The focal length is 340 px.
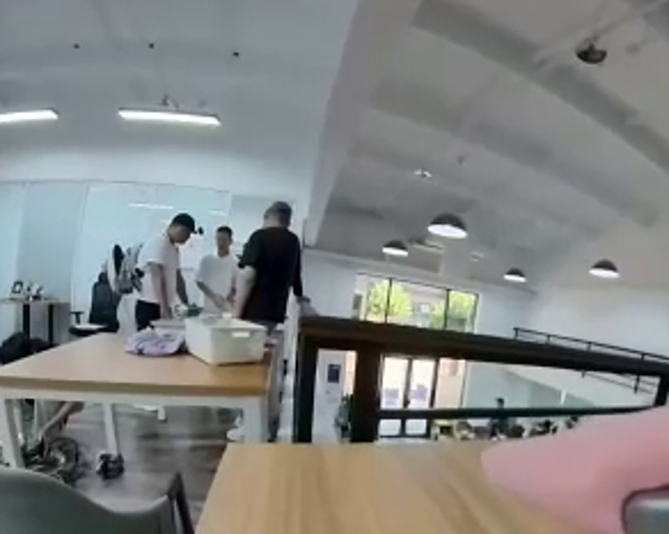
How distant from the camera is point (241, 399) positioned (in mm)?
1142

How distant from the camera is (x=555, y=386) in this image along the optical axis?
508.8 centimetres

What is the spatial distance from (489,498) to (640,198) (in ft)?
21.373

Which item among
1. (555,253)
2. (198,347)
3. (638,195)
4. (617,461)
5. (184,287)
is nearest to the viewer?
(617,461)

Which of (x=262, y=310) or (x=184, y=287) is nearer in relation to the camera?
(x=262, y=310)

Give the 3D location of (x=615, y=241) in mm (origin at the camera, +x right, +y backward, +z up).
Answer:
(5275, -5445, 866)

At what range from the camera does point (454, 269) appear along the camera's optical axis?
6679 millimetres

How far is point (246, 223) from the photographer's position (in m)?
5.542

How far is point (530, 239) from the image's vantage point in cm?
638.2

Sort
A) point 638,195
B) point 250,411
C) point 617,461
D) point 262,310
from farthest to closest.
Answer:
point 638,195
point 262,310
point 250,411
point 617,461

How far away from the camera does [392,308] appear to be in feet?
21.892

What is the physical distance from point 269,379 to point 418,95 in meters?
4.176

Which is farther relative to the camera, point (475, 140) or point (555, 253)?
point (555, 253)

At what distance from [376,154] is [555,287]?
13.707 ft

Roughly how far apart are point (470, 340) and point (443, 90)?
4092 millimetres

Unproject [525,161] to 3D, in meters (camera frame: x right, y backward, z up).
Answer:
(2.647, -4.756, 1.733)

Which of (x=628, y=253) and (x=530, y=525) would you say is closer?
(x=530, y=525)

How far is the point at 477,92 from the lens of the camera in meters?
3.977

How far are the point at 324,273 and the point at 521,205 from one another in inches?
155.13

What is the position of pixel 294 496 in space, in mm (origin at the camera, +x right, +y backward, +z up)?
(-90, -496, -346)

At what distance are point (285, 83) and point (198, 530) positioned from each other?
16.466 ft

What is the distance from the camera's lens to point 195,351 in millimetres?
1539

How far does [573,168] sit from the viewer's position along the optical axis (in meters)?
4.621
